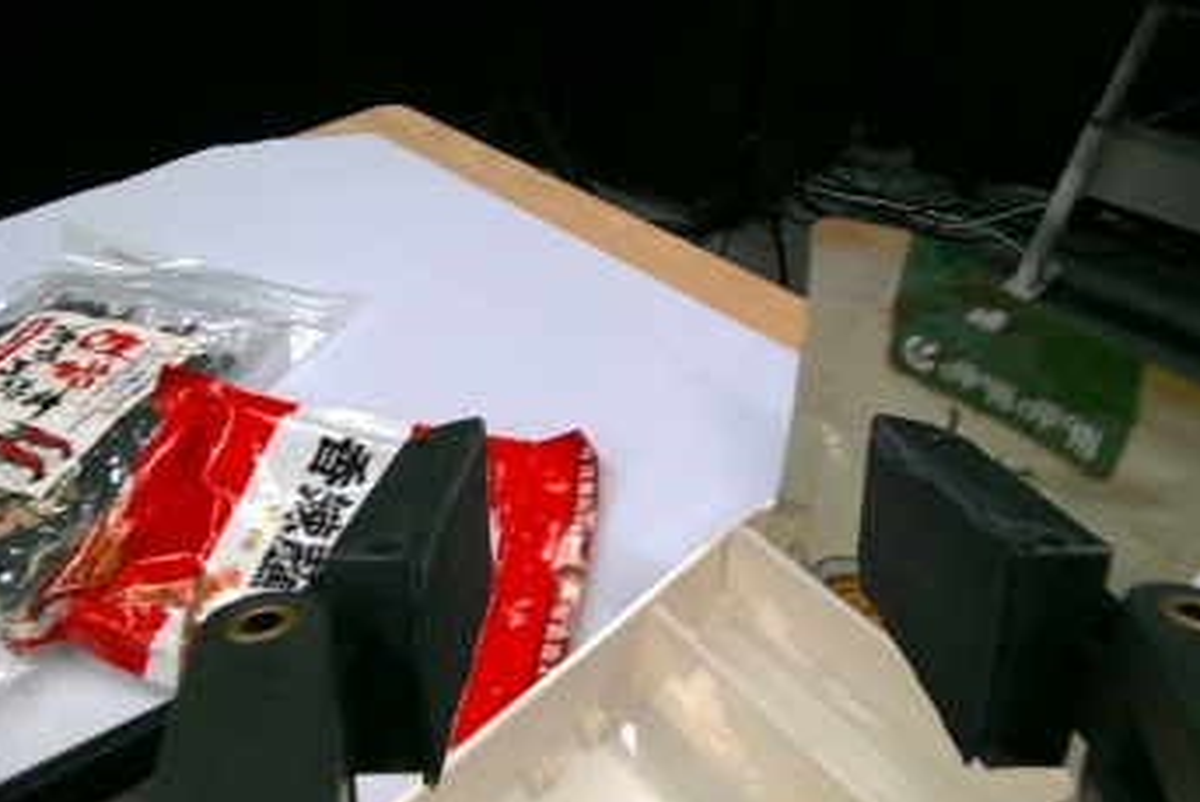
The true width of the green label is 3.4 cm.
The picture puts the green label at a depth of 21.4 cm.
